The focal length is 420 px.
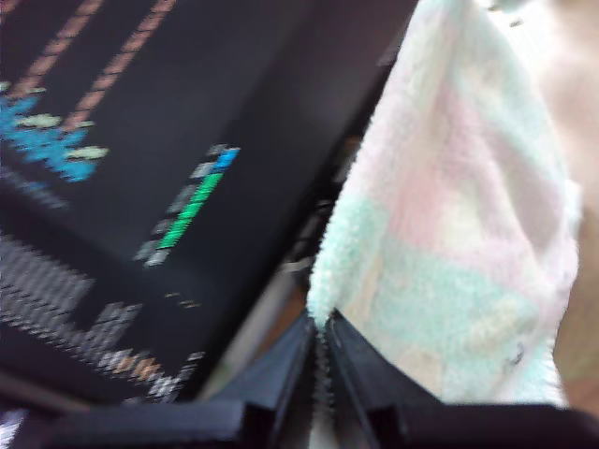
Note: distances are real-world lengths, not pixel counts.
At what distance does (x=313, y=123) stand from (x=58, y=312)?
0.235 m

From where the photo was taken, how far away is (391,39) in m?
0.378

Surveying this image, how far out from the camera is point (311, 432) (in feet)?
0.387

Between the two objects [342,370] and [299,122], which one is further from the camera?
[299,122]

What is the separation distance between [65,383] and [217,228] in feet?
0.484

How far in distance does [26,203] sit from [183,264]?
0.107m

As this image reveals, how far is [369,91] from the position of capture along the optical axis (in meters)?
0.375

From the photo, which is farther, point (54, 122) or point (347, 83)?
point (347, 83)

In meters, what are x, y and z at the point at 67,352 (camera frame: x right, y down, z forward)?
(-0.160, 0.083, 0.287)

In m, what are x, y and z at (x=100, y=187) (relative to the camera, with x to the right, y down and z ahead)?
(-0.138, -0.028, 0.286)

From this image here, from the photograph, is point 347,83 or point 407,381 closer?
point 407,381

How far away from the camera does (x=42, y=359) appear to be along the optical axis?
280mm

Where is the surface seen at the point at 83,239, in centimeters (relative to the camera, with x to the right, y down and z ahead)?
(-14.8, 0.7, 28.4)

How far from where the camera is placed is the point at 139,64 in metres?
0.291

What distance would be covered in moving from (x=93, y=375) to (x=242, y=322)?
0.378 feet

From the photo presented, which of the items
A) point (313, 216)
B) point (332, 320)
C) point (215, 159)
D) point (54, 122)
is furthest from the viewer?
point (313, 216)

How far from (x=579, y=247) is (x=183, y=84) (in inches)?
12.26

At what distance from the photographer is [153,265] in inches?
12.16

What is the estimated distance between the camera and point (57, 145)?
0.270m

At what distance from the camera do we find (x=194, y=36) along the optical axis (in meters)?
0.306

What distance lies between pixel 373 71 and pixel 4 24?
0.271 metres

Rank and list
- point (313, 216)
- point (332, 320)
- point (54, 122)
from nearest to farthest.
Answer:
point (332, 320)
point (54, 122)
point (313, 216)

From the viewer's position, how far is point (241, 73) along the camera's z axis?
0.324 meters
